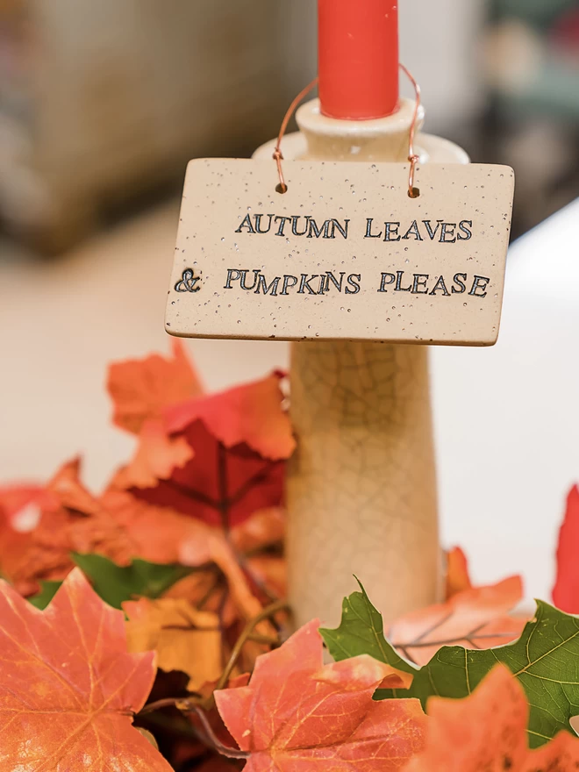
(1) What is the real-world size of the cream ceramic plaque at pixel (342, 251) at its longest?
Solution: 3.2 inches
(2) Please tell me how long the candlestick holder at pixel (360, 424) is.
Solution: 5.4 inches
(3) What distance separates the cream ceramic plaque at pixel (342, 251) from the camera?
Solution: 13.0 inches
(4) width check, the copper wire loop at pixel (411, 136) vs 2 inches: is it wider
True or false?
Solution: false
